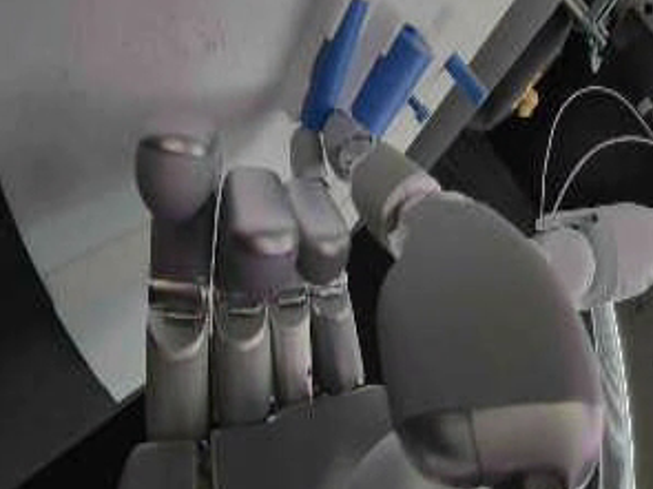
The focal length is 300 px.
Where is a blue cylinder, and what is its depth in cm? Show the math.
Location: (397, 74)
Endpoints: (374, 69), (411, 92)
Span in the image = √((411 − 374)² + (92 − 69)²) = 44 px
Actual span ≈ 2.2 cm
Depth = focal length × actual span / span in the image = 300 × 2.2 / 44 = 15.0 cm
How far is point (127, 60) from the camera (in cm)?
6.9
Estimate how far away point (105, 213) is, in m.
0.098
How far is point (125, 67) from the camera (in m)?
0.070
